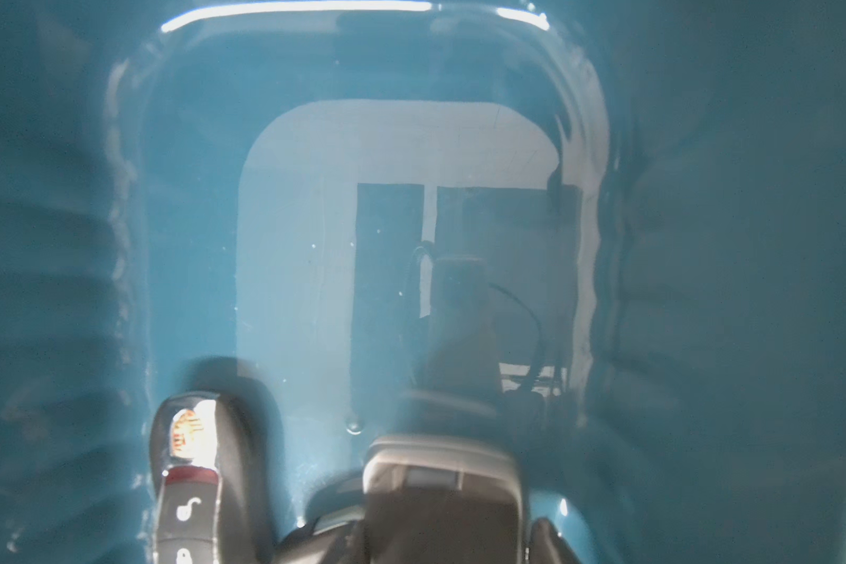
How far is the car key at (213, 535) displaced vertically from the end effector's aim, in the end effector frame?
=> 6 mm down
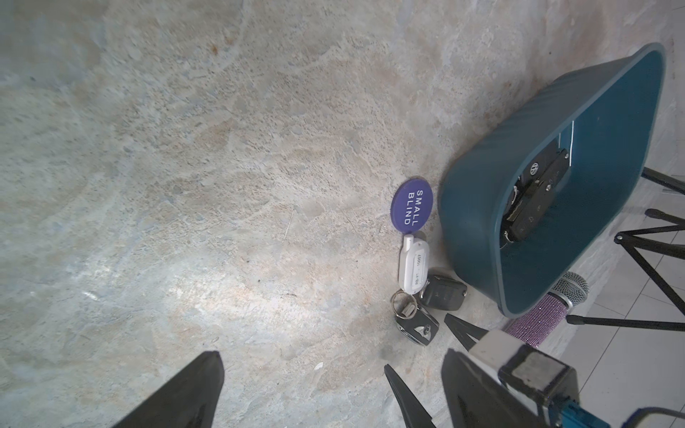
How far is the purple tag displaced vertically from the end effector's aim, in the end effector frame?
=> 9 mm up
